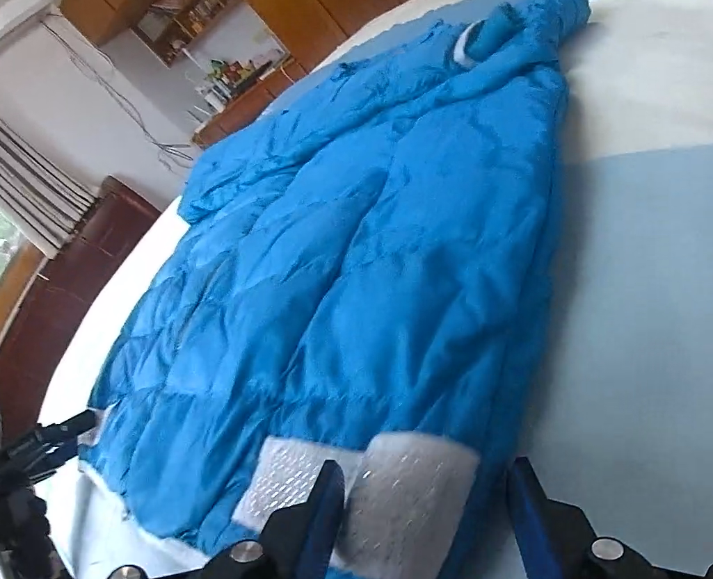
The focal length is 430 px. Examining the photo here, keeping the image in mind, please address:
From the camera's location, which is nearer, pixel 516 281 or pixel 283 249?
pixel 516 281

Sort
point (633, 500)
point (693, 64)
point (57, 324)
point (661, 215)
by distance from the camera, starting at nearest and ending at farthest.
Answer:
1. point (633, 500)
2. point (661, 215)
3. point (693, 64)
4. point (57, 324)

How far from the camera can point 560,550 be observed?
0.063 metres

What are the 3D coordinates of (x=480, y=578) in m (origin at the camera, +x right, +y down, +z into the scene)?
(0.031, 0.077, 0.091)

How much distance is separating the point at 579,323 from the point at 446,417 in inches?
2.14

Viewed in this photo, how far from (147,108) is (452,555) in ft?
11.352

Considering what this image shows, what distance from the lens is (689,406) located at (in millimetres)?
84

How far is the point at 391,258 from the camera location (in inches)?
6.85

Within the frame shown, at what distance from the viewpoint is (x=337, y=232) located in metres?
0.216

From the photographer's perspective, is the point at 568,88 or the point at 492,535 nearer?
the point at 492,535

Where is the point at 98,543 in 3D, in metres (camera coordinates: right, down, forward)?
(-0.209, 0.180, 0.239)

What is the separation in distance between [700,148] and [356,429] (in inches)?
7.28

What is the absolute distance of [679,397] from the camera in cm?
8.7

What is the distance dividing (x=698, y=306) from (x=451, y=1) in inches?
32.10

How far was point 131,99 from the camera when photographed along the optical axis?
2.655 metres

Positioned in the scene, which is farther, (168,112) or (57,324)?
(168,112)

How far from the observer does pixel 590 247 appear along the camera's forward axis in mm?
139

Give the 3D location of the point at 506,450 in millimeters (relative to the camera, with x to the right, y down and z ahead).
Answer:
(43, 46, 110)

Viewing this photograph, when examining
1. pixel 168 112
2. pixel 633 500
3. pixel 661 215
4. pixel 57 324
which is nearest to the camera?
pixel 633 500

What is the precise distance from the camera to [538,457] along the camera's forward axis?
105 millimetres

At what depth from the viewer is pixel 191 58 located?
9.472 ft

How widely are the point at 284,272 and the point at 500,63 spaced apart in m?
0.197

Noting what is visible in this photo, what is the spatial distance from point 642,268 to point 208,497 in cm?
19.6
